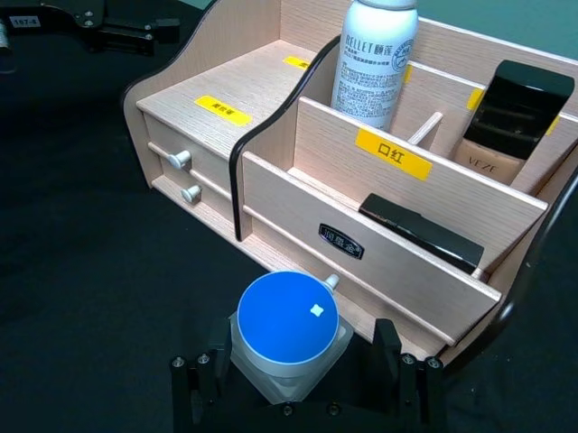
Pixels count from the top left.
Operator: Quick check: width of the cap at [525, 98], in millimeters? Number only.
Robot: 37
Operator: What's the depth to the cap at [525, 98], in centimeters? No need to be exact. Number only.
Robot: 18
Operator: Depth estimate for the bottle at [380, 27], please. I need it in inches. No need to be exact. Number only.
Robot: 8
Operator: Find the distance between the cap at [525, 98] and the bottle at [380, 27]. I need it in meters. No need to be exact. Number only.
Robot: 0.09
